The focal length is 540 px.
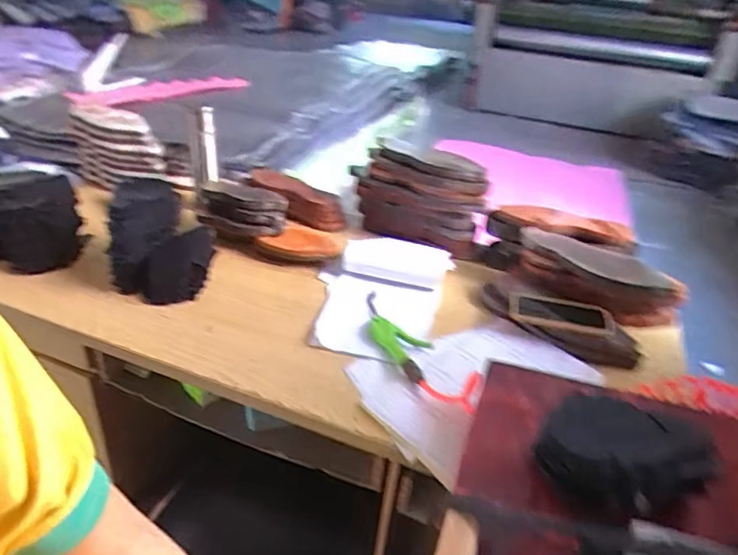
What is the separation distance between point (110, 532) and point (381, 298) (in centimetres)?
74.1

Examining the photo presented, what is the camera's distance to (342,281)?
3.504ft

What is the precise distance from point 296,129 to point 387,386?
1.958 m

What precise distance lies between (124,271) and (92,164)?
535 millimetres

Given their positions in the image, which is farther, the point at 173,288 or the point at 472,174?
the point at 472,174

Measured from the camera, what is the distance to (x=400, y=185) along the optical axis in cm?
117.5

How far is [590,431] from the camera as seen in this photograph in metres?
0.559

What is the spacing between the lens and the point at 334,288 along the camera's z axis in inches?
41.43

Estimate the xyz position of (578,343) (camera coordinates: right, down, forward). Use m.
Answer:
(0.349, 0.110, 0.894)

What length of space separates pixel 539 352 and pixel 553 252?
21.9 cm

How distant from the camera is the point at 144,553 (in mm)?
349

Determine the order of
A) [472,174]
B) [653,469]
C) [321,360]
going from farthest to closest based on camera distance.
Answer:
[472,174]
[321,360]
[653,469]

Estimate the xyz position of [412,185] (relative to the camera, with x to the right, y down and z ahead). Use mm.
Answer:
(93, -200, 1159)

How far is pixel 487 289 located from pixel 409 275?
0.512 feet

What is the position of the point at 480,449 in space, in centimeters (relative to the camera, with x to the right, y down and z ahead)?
(14.1, 21.7, 67.7)

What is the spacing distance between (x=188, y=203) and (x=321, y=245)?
450 mm

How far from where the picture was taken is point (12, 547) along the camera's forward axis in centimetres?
32.4

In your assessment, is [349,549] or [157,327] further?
[349,549]

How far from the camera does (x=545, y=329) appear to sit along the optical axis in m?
0.899

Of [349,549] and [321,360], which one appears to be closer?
[321,360]

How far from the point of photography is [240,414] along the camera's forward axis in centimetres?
90.8

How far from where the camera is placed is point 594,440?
55.1 cm

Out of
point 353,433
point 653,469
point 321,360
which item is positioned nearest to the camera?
point 653,469
